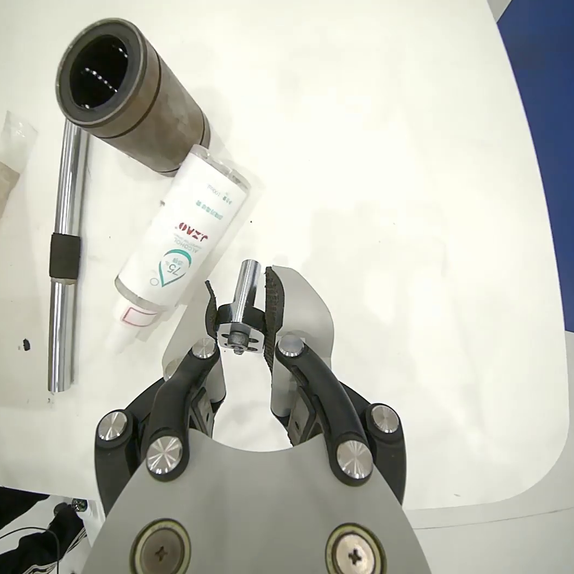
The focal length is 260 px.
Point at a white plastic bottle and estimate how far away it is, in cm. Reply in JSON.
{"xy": [208, 192], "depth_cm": 14.0}
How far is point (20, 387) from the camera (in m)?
0.226
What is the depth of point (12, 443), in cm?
23.3
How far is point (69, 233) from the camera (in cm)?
19.5
